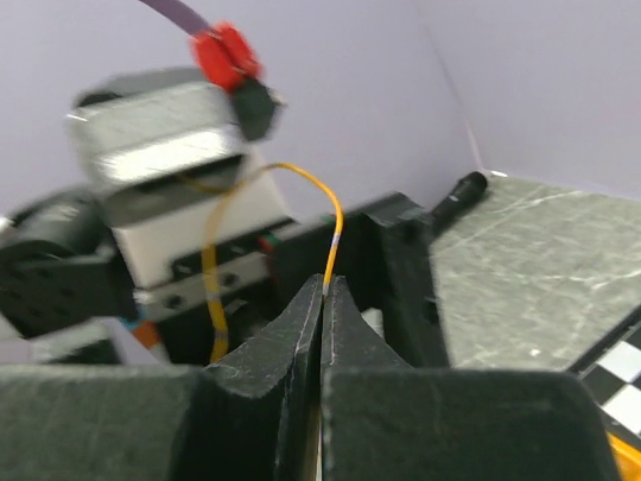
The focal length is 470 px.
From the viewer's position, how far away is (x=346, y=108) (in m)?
0.76

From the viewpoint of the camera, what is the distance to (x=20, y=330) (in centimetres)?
25.4

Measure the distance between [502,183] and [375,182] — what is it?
23.0 cm

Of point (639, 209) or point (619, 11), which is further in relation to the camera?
point (639, 209)

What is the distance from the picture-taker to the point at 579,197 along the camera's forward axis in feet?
2.22

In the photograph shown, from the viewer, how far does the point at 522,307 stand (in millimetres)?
579

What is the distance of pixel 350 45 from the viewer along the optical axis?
735mm

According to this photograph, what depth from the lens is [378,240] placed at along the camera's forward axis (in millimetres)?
175

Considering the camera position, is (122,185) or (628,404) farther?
(628,404)

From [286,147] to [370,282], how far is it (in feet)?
1.88

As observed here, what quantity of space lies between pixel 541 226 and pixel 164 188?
0.65 metres

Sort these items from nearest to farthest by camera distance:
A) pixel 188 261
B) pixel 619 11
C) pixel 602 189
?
pixel 188 261 < pixel 619 11 < pixel 602 189

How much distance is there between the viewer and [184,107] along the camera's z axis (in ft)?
0.42

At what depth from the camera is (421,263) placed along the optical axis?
179mm

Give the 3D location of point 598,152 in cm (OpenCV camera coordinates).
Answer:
(39.0, -12.3, 62.6)

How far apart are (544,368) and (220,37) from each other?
0.50m

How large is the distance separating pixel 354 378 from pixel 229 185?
136mm

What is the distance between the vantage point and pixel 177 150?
127mm

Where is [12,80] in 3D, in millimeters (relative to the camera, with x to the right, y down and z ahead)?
(-366, -191, 564)

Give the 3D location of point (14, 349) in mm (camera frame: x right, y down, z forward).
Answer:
(-401, 143, 631)

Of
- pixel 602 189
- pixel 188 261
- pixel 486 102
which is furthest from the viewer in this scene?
pixel 486 102

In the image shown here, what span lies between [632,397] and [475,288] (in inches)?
10.42

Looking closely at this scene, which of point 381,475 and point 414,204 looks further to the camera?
point 414,204
